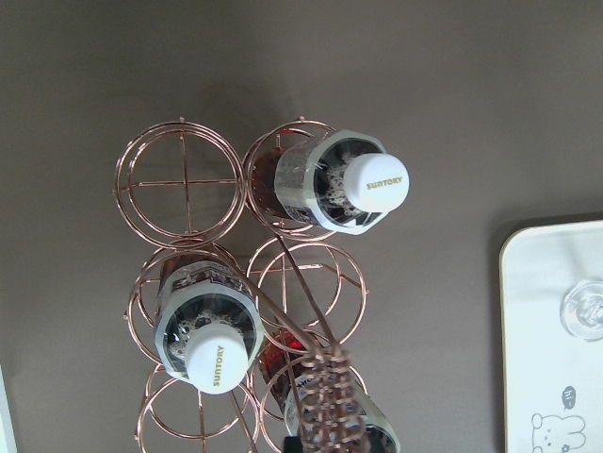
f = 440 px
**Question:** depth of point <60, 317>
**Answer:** 44.8 centimeters.

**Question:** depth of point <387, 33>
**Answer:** 42.8 centimeters.

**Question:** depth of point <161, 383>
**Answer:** 46.3 centimeters.

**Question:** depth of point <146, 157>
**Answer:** 43.2 centimeters.

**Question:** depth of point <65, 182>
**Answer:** 43.1 centimeters.

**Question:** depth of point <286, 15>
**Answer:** 42.1 centimeters.

